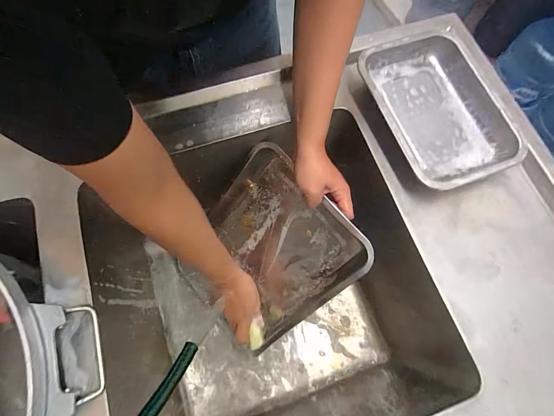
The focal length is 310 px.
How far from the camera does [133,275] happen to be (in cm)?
58.7

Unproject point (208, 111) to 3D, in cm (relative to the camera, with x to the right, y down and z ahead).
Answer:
(-11.3, -15.9, 50.0)

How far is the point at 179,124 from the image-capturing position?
486 millimetres

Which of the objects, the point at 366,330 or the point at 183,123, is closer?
the point at 183,123

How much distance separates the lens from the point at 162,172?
1.232 ft

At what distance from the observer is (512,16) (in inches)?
55.91

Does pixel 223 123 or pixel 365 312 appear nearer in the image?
pixel 223 123

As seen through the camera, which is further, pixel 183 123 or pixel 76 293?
pixel 183 123

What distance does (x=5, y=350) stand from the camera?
436mm

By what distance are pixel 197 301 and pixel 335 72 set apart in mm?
529

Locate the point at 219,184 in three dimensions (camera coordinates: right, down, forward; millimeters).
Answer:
(-110, -44, 573)

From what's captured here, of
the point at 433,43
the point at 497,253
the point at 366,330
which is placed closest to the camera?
the point at 497,253

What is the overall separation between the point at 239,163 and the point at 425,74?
0.371 meters

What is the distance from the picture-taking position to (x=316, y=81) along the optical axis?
45.2 cm

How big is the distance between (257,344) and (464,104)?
589mm

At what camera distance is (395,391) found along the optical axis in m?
0.558

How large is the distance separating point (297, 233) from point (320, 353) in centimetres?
28.0

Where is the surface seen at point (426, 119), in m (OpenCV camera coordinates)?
(0.254, -0.151, 0.525)

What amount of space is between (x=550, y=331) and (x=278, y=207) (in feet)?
1.461

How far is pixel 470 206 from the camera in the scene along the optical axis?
48.3 centimetres

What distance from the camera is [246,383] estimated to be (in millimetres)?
645

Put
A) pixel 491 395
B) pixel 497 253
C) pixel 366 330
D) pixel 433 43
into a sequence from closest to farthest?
pixel 491 395 < pixel 497 253 < pixel 433 43 < pixel 366 330

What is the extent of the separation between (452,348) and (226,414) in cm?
45.0
